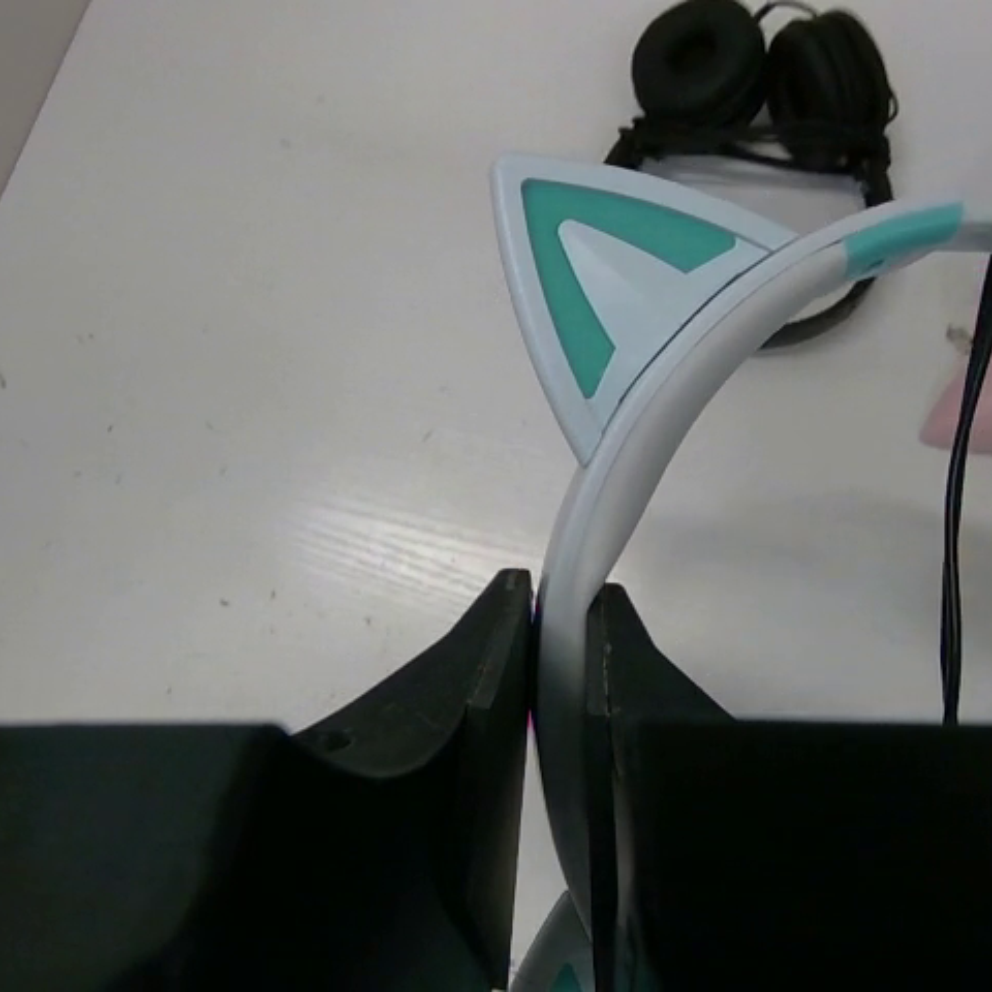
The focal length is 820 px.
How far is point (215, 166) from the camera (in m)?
0.455
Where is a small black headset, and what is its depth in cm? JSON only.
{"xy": [705, 71], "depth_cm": 39.1}
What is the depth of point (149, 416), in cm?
42.8
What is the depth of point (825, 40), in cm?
37.2
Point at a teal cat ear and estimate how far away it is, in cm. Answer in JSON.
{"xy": [614, 253], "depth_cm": 13.1}
